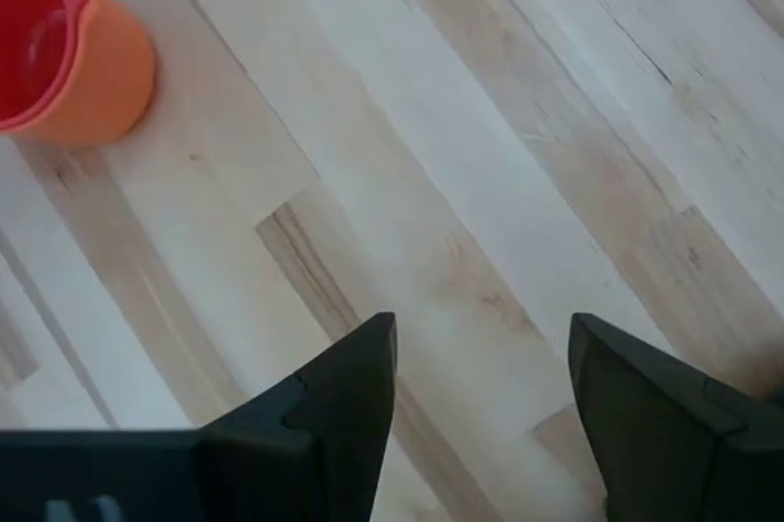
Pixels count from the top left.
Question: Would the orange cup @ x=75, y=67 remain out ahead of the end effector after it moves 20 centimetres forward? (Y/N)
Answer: N.

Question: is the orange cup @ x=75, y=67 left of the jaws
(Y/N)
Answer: Y.

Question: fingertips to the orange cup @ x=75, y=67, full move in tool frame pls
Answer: 16.7 centimetres to the left / 5.6 centimetres up / 12.9 centimetres forward.

